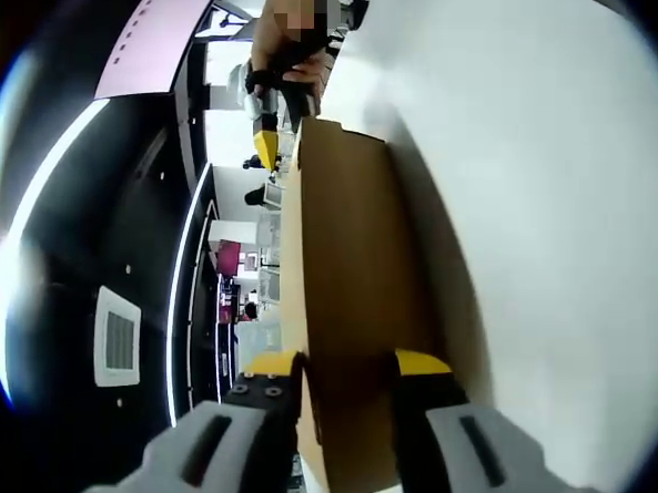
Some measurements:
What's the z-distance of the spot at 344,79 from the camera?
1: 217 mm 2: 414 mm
2
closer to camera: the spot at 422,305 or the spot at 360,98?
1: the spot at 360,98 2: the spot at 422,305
2
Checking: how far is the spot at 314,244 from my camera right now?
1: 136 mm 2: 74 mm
1
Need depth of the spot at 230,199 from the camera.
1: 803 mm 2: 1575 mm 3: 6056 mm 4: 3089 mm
3
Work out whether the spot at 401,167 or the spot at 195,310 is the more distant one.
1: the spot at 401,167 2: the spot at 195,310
2
